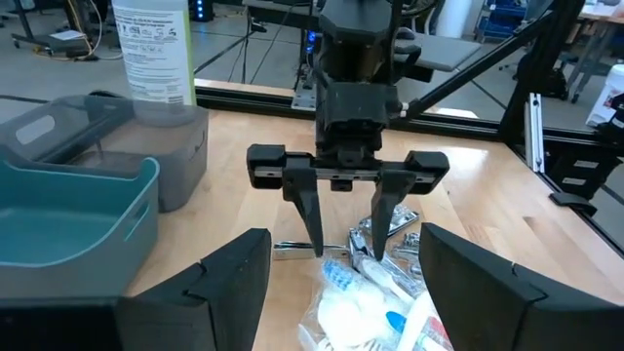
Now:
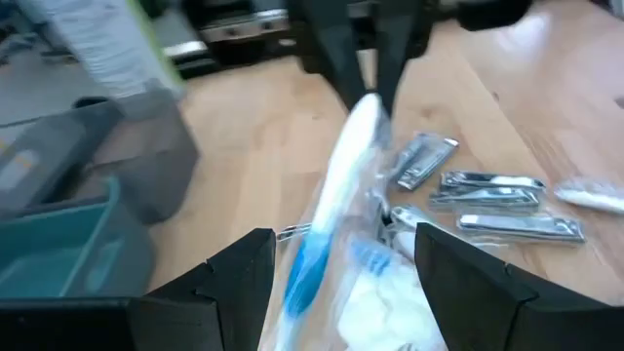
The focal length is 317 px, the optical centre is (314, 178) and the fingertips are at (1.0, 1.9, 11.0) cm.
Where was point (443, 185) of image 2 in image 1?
[406, 241]
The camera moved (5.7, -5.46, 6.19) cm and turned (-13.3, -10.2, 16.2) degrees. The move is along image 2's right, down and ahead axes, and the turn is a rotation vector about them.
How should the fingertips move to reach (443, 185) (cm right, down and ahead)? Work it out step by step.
Same point in image 1: (406, 241)
Lens distortion: small
Without the rotation = (406, 241) rotated by (13.3, 10.2, -16.2) degrees = (474, 131)
Parallax in y = 131 − 185 = -54 px
Pixels from centre = 131 − 178 = -47 px
Depth = (focal length × move down − pixels from centre × move ahead) / parallax = (317 × (-5.46) − (-47) × 6.19) / (-54) = (-1730.82 − (-290.93)) / (-54) = -1439.89 / (-54) = 26.7 cm
Right of the camera = (x − centre x) × depth / focal length = (443 − 314) × 26.7 / 317 = 10.9 cm
Down from the camera = (y − centre y) × depth / focal length = (185 − 178) × 26.7 / 317 = 0.6 cm
From the fingertips = (right, down, depth) − fingertips = (10.9, 0.6, 26.7) − (1.0, 1.9, 11.0) = (9.9, -1.3, 15.7) cm
Between the fingers? no
